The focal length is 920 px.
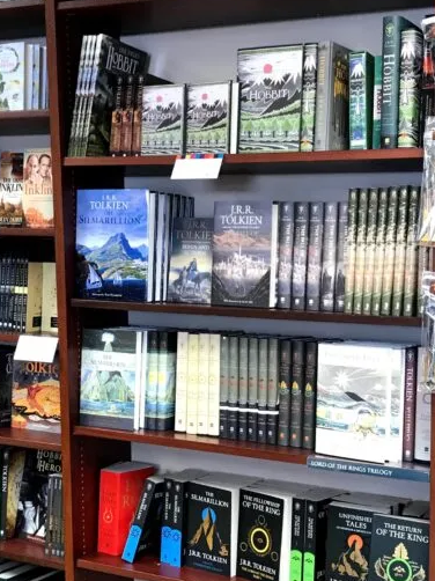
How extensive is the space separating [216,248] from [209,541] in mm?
791

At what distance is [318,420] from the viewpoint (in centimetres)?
223

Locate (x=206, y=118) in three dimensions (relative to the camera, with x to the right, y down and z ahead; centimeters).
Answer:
(-3, -43, 229)

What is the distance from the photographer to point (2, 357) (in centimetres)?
268

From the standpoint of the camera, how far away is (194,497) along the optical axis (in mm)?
2490

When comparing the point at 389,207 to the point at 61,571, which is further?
the point at 61,571

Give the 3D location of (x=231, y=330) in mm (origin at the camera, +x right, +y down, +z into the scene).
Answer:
(39, 110, 2532)

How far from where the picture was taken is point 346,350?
220 centimetres

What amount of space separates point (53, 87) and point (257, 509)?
3.98 ft

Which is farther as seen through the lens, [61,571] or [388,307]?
[61,571]

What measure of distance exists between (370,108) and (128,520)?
1297mm

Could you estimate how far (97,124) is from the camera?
2392mm

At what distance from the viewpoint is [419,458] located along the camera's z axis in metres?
2.14

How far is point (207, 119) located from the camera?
2292 mm

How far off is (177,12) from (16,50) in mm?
477

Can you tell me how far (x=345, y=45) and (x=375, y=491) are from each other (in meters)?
1.17

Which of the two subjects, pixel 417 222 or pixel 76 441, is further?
pixel 76 441

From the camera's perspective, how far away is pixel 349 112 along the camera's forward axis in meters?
2.18

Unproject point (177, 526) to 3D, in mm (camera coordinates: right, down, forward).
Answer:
(-109, 643, 2503)

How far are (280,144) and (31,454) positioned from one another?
1215mm

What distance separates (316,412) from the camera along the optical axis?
7.37ft
